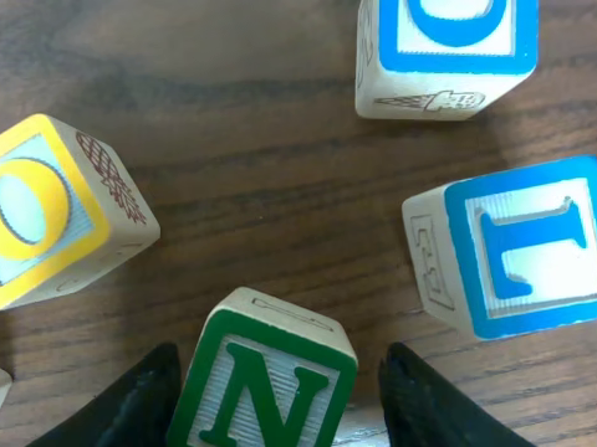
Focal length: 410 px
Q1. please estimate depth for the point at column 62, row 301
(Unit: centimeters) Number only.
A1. 10.4

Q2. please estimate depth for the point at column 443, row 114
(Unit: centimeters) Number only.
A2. 10.2

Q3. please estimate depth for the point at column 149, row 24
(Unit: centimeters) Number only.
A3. 10.7

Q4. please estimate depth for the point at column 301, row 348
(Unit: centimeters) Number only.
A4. 7.4

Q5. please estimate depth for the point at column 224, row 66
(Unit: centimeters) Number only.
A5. 10.7

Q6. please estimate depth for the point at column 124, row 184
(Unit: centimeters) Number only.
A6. 9.5

